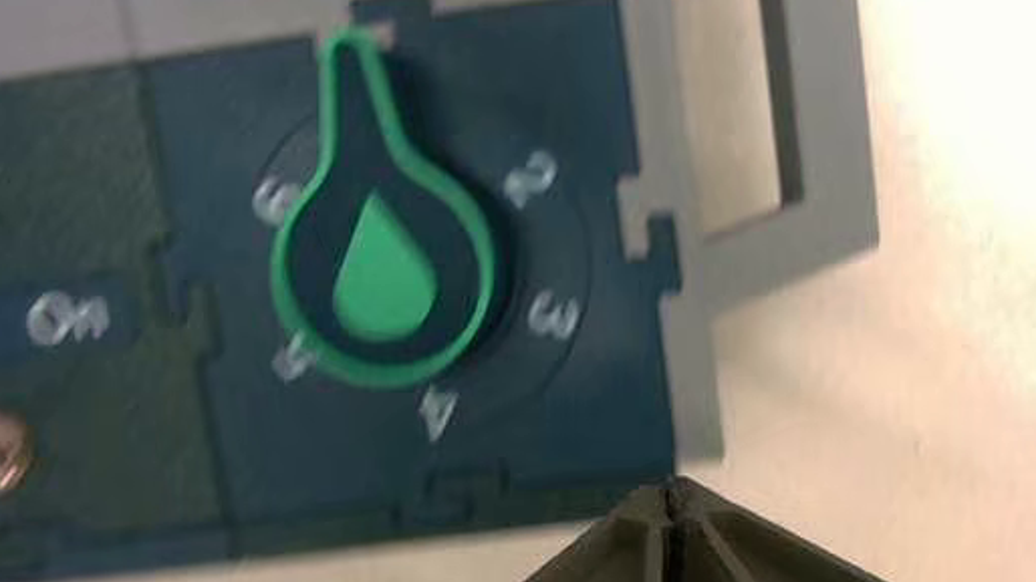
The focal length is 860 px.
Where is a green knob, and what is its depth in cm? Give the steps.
Position in the image: (381, 260)
Edges: (272, 278), (442, 170)
Span in pixels = sqrt((442 - 272)^2 + (278 - 170)^2) = 201 px
Actual span: about 3.8 cm
Distance from the camera = focal length * actual span / span in pixels = 860 * 3.8 / 201 = 16.3 cm
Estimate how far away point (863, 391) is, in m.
0.273
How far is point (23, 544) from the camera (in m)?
0.193
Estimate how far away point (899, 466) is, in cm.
27.6
